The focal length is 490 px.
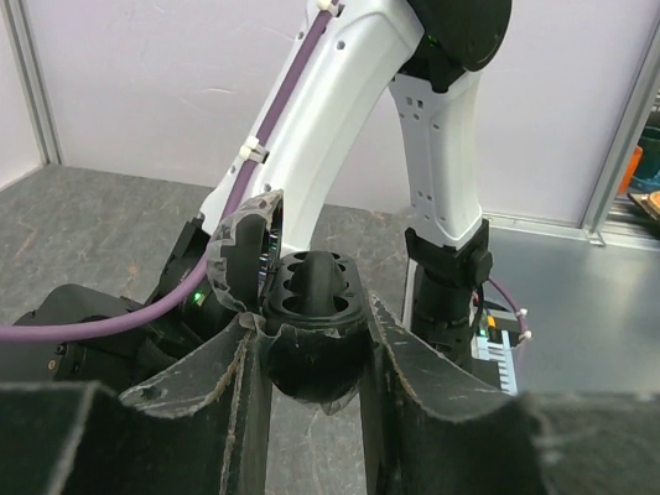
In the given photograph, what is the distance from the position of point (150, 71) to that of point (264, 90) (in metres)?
0.208

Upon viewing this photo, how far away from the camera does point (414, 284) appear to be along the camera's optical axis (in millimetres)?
628

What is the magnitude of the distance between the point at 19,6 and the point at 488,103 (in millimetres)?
801

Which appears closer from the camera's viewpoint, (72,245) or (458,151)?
(458,151)

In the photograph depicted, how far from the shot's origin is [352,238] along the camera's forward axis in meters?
0.765

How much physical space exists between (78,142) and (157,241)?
377 mm

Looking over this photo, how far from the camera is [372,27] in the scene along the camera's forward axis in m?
0.277

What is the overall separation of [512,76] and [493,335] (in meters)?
0.398

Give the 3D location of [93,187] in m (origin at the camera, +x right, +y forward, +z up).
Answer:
(-0.422, 0.853, 0.107)

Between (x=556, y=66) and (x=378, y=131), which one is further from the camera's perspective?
(x=378, y=131)

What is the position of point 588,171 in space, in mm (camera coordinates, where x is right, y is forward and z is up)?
(418, 783, 123)

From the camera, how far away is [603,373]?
55.2 cm

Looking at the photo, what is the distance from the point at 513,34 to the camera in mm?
697

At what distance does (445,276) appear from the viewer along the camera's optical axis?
53.2cm

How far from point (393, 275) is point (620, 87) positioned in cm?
43.6

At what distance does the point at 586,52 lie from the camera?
0.693 meters

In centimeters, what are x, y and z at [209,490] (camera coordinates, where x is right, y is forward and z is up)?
(-0.7, 2.9, -1.5)

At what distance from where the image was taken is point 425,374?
8.9 centimetres

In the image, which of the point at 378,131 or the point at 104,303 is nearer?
the point at 104,303

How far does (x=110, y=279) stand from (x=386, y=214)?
17.57 inches

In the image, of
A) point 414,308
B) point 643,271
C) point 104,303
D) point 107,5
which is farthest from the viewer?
point 107,5

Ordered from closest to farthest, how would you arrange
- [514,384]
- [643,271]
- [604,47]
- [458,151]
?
[458,151], [514,384], [604,47], [643,271]

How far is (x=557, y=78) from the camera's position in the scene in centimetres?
71.9
